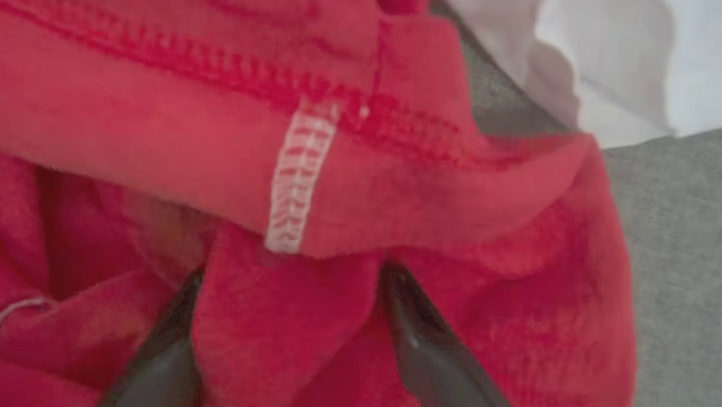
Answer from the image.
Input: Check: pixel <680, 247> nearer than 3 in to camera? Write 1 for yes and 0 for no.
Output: 0
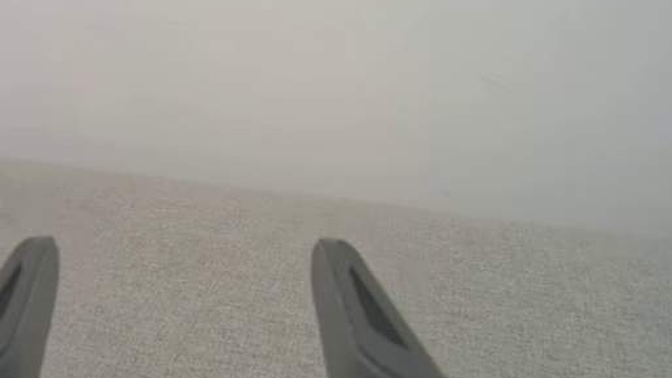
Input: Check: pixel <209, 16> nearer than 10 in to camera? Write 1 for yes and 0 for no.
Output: 0
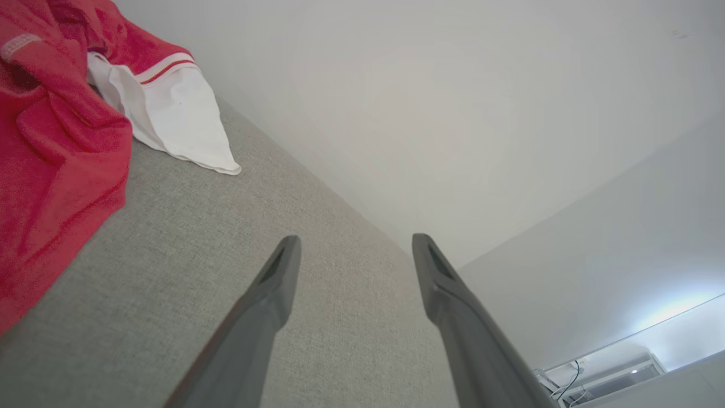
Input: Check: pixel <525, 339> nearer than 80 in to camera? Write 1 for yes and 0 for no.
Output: 1
